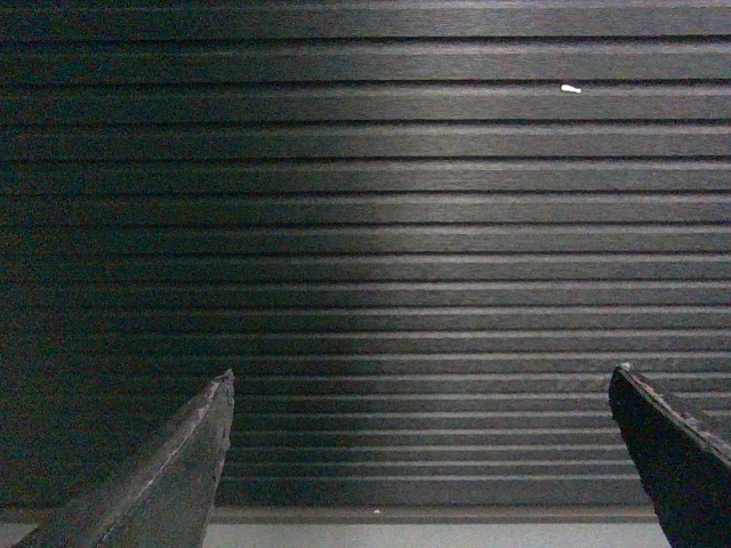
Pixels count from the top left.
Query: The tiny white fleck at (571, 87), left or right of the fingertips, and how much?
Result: right: 10.2 centimetres
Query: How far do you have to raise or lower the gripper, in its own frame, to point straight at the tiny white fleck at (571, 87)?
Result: up: 3.6 centimetres
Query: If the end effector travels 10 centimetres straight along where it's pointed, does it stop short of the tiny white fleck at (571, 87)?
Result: yep
